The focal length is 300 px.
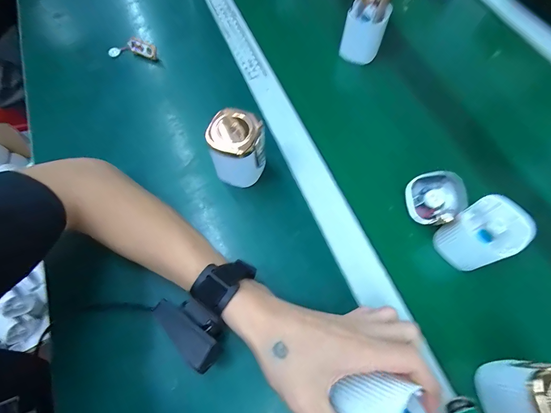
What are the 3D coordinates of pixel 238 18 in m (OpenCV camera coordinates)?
(-0.062, -0.314, 0.496)

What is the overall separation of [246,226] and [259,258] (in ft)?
0.13

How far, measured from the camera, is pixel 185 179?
36.2cm

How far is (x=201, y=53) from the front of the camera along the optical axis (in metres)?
0.57

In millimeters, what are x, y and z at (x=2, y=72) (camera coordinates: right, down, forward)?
(-610, -301, 665)

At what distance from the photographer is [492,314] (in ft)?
1.14

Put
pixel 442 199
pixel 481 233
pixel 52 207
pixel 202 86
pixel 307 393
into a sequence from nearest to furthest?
1. pixel 307 393
2. pixel 52 207
3. pixel 481 233
4. pixel 442 199
5. pixel 202 86

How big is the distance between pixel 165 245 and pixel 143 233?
0.02 metres

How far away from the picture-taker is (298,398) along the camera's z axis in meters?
0.21

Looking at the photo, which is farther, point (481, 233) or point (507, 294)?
point (507, 294)

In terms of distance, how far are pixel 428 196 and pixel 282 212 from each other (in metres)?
0.17

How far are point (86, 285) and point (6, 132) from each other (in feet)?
2.02

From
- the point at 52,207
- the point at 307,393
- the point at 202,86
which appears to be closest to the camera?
the point at 307,393

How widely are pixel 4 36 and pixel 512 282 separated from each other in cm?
87.0

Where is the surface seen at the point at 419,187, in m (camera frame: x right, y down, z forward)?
(0.165, -0.021, 0.339)

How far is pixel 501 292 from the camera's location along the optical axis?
347mm

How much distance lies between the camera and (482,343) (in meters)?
0.34

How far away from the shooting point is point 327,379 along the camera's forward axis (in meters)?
0.22

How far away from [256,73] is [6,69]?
607 mm

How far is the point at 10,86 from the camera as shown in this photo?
66.5 centimetres

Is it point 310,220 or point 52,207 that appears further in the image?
point 310,220

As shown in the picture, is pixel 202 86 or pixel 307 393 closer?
pixel 307 393

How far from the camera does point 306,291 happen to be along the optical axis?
0.32 meters
